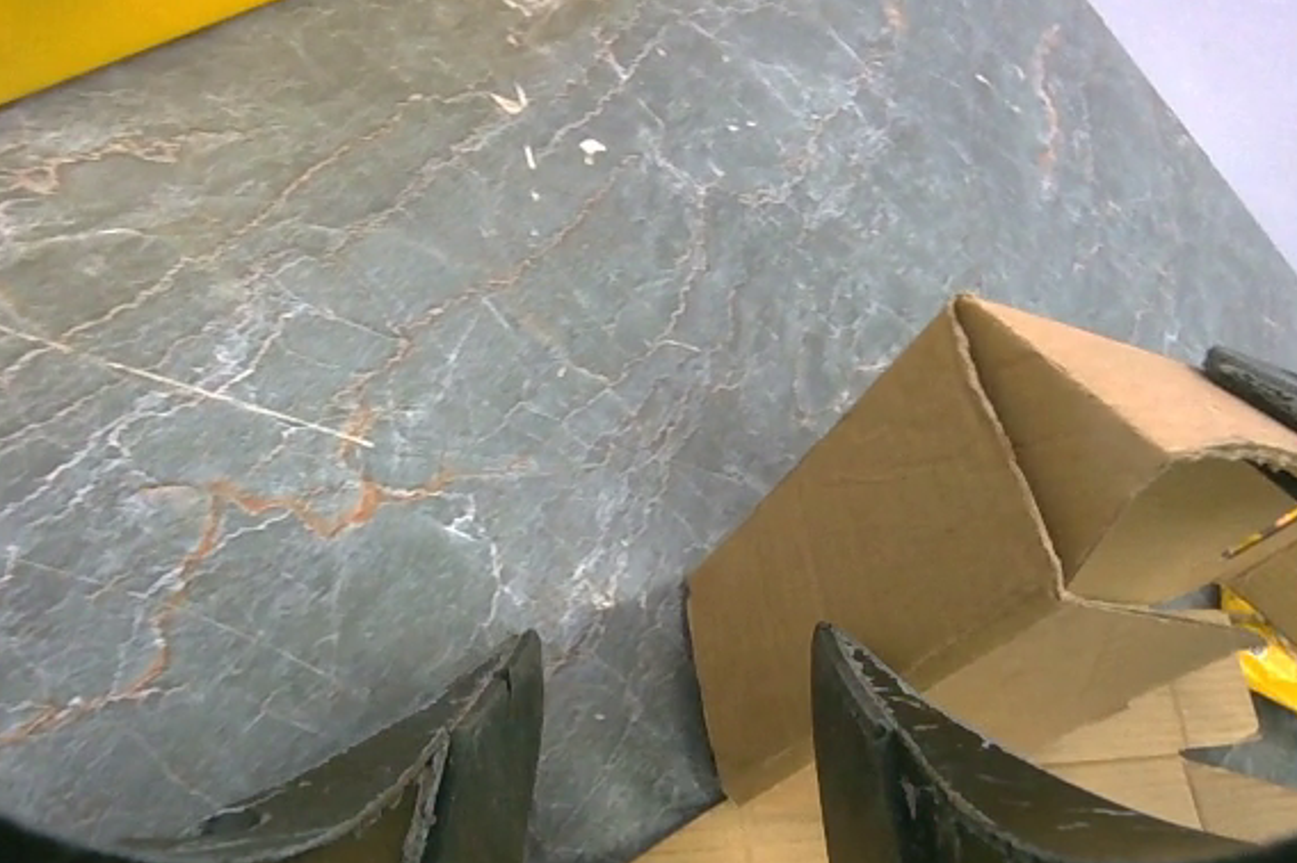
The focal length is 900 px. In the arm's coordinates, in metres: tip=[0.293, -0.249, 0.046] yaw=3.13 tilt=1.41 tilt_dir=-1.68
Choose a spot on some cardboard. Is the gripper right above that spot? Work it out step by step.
Cardboard: pixel (1035, 480)
Going straight down, the gripper lands at: (577, 722)
Offset right in the image ≈ 0.027 m
Offset up in the image ≈ 0.011 m
Image right, in the arm's axes = (cos(yaw), sin(yaw)) = (cos(3.13), sin(3.13)) = (-1.000, 0.012)
Image up, in the arm's axes = (-sin(yaw), cos(yaw)) = (-0.012, -1.000)
Move = offset right · image right + offset up · image up = 0.027 · (-1.000, 0.012) + 0.011 · (-0.012, -1.000) = (-0.027, -0.011) m
New position = tip + move = (0.293, -0.249) + (-0.027, -0.011) = (0.266, -0.260) m
Distance to move = √((-0.027)² + (-0.011)²) = 0.029 m
Lined up (within 0.02 m)? 0.029 ≥ 0.02, so no
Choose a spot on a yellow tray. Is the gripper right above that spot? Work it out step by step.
Yellow tray: pixel (12, 39)
Going straight down, the gripper lands at: (577, 722)
Offset right in the image ≈ -0.121 m
Offset up in the image ≈ 0.092 m
Image right, in the arm's axes = (cos(yaw), sin(yaw)) = (cos(3.13), sin(3.13)) = (-1.000, 0.012)
Image up, in the arm's axes = (-sin(yaw), cos(yaw)) = (-0.012, -1.000)
Move = offset right · image right + offset up · image up = -0.121 · (-1.000, 0.012) + 0.092 · (-0.012, -1.000) = (0.120, -0.093) m
New position = tip + move = (0.293, -0.249) + (0.120, -0.093) = (0.413, -0.342) m
Distance to move = √(0.120² + (-0.093)²) = 0.152 m
Lined up (within 0.02 m)? 0.152 ≥ 0.02, so no
